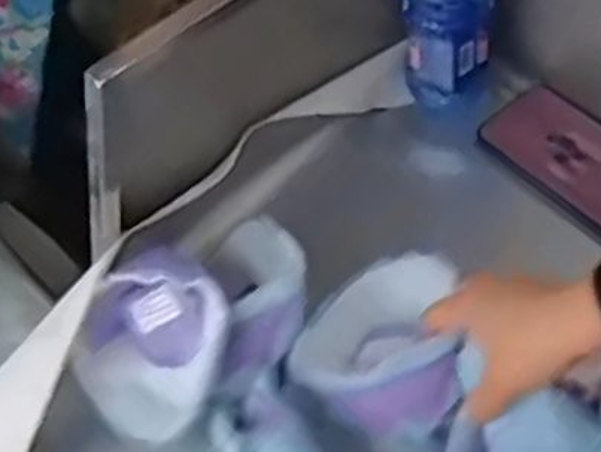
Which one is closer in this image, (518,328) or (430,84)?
(518,328)

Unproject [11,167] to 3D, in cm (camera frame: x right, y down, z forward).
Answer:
(-32.3, -6.4, 104.7)

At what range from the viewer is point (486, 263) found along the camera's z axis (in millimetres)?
768

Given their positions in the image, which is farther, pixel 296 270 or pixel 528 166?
pixel 528 166

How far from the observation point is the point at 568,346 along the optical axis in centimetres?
47.3

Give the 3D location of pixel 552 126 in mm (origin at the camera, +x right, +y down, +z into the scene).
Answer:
(207, -82, 750)

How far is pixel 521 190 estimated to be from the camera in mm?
742

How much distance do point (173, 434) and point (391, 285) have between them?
18.3 centimetres

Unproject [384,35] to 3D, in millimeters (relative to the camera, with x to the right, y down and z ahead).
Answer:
(73, -166, 806)

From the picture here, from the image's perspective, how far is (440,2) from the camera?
692mm

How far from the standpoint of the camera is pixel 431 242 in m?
0.807

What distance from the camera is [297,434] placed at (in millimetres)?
554

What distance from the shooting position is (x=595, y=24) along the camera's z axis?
657 mm

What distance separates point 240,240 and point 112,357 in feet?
0.419

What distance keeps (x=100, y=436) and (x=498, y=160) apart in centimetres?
38.1

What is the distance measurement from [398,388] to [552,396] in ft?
0.296

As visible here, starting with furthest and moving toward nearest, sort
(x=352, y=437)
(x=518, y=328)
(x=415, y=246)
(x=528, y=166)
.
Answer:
(x=415, y=246), (x=528, y=166), (x=352, y=437), (x=518, y=328)

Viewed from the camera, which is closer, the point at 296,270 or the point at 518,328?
the point at 518,328

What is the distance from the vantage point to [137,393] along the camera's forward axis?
2.128ft

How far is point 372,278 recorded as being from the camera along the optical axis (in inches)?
25.31

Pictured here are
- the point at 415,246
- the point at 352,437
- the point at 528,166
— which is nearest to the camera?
the point at 352,437

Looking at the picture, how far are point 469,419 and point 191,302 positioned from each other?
8.47 inches

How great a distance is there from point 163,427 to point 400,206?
0.304m
